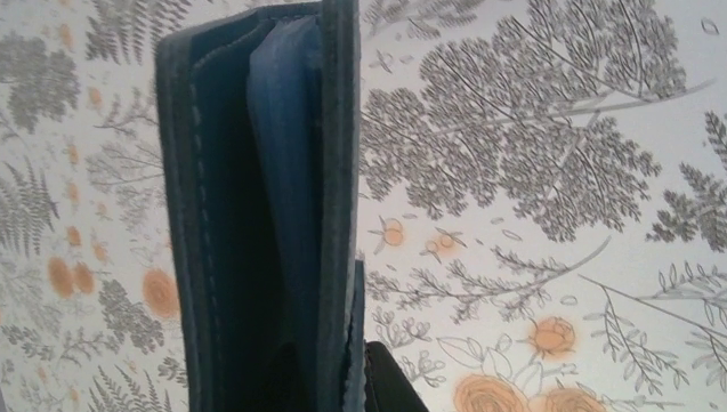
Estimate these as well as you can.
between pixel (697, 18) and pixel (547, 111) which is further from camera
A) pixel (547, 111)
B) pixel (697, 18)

A

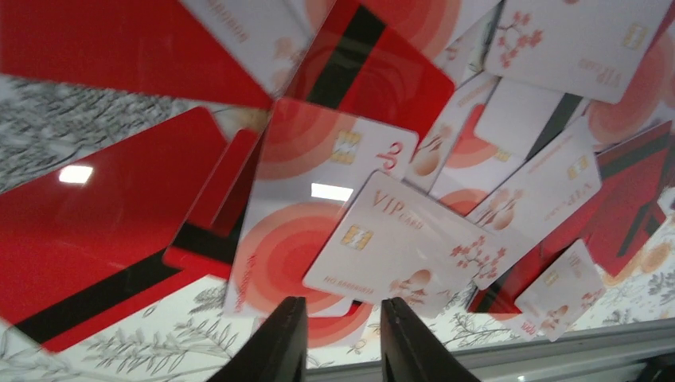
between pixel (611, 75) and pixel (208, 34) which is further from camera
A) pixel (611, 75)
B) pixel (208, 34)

A

